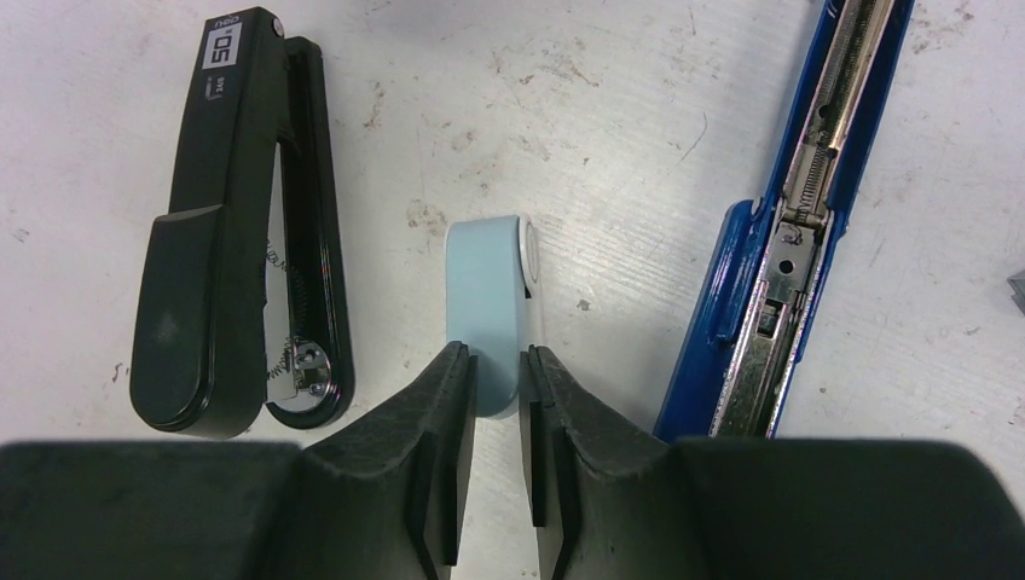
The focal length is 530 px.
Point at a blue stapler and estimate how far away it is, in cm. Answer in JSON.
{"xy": [752, 319], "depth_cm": 14.9}
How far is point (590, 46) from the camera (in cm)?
19.0
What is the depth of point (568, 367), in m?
0.18
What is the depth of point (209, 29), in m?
0.18
